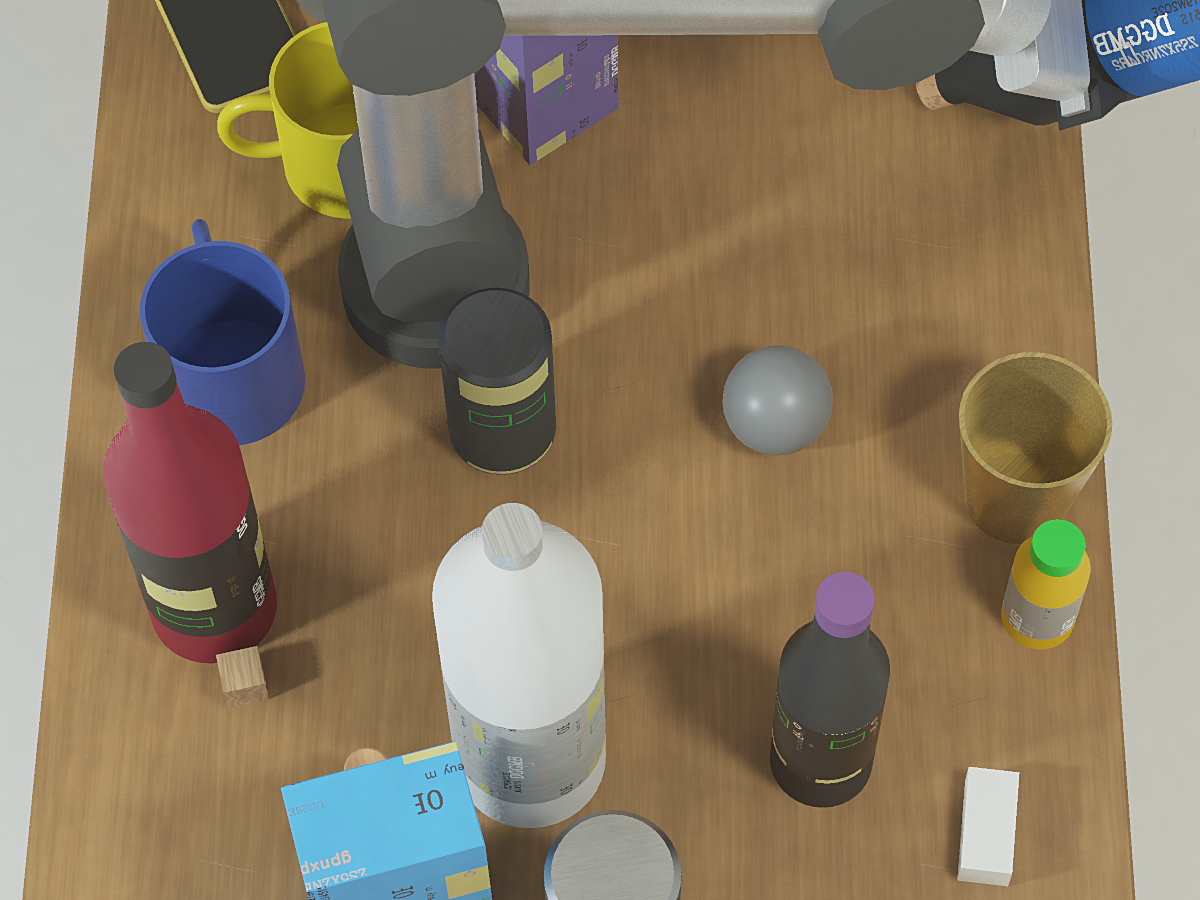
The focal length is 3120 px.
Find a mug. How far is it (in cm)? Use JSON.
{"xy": [225, 327], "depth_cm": 194.9}
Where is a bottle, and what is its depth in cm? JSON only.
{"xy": [523, 666], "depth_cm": 159.4}
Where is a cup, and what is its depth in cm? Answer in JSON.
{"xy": [1029, 441], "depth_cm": 189.2}
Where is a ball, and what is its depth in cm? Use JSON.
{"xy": [777, 400], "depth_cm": 185.6}
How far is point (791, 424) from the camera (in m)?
1.86
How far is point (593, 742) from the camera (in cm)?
174.1
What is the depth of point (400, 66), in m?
1.65
